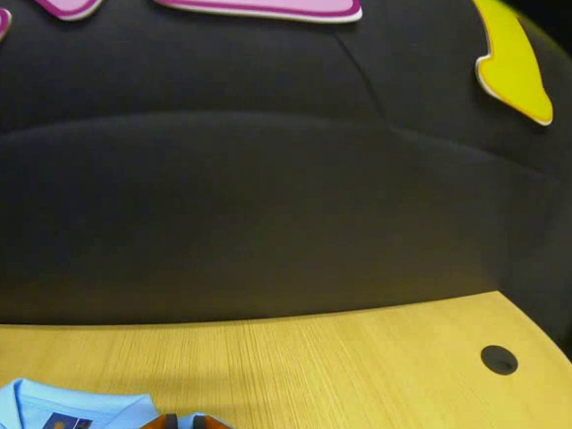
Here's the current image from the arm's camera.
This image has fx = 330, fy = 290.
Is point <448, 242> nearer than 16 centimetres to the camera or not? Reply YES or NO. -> NO.
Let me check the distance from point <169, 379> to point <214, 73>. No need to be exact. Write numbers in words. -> Twenty-eight centimetres.
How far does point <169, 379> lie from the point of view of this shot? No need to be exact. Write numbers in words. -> Twenty-two centimetres.
